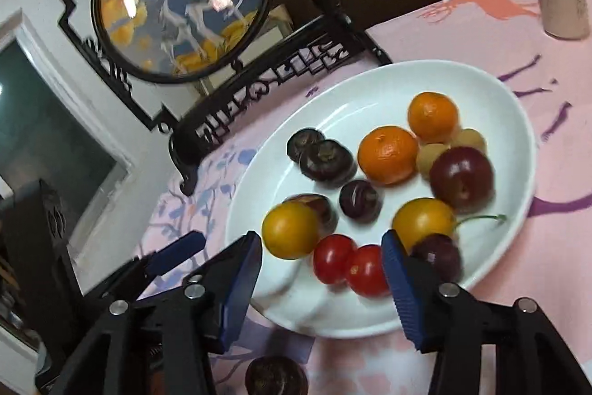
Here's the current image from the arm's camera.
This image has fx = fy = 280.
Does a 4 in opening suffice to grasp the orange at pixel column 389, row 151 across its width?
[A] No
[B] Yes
[B]
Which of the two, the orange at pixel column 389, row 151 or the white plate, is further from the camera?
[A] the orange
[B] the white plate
[B]
